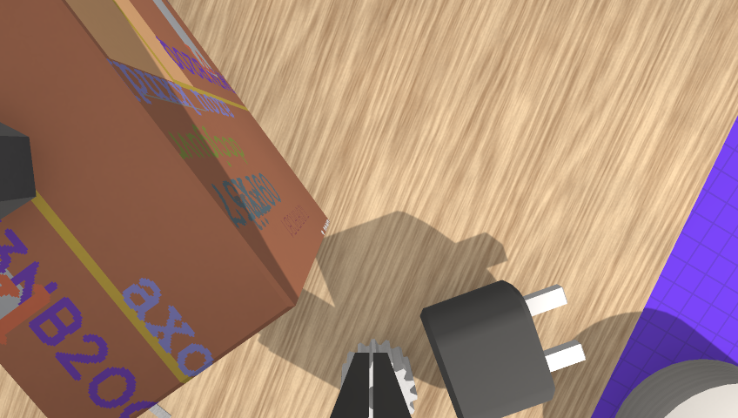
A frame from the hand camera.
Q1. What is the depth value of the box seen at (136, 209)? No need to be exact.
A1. Measured from the camera, the box seen at (136, 209) is 73 mm away.

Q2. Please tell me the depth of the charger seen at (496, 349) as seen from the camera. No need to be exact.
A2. The charger seen at (496, 349) has a depth from the camera of 151 mm.

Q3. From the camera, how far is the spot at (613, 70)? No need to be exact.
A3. The distance from the camera to the spot at (613, 70) comes out to 165 mm.

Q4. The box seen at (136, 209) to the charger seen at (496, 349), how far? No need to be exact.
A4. The 3D distance between the box seen at (136, 209) and the charger seen at (496, 349) comes to 120 mm.

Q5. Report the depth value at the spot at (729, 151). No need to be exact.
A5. The estimated depth of the spot at (729, 151) from the camera is 171 mm.

